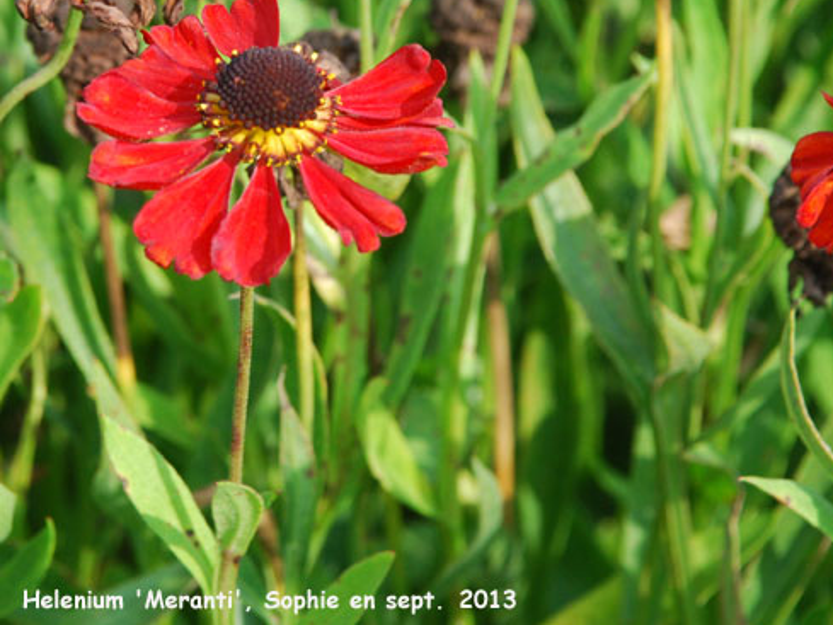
Which one is closer to the lens, the red daisy-like bloom located at [256, 138] or the green leaf located at [580, 240], in this image? Use a full sentence.
Of the two, the red daisy-like bloom located at [256, 138] and the green leaf located at [580, 240], the one nearest the camera is the red daisy-like bloom.
Is the green leaf located at [580, 240] small enough across to fit a 1 inch opening?
yes
